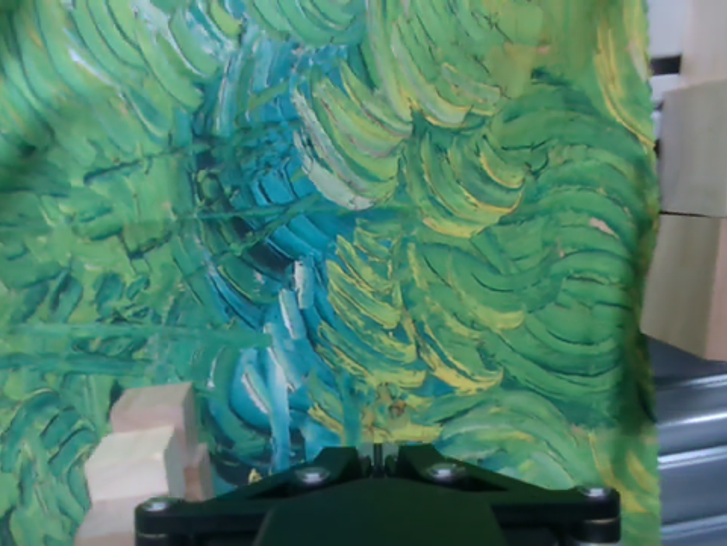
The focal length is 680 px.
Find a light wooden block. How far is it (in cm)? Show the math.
Position in the image: (135, 463)
Edges: (85, 467), (186, 460)
Apparent size = √((186 - 85)² + (467 - 460)²) = 101 px
Actual size ≈ 4.1 cm
Distance = focal length × actual size / apparent size = 680 × 4.1 / 101 = 27.6 cm
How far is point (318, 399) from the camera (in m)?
0.335
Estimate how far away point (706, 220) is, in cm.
30.0
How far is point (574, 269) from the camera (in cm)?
34.0
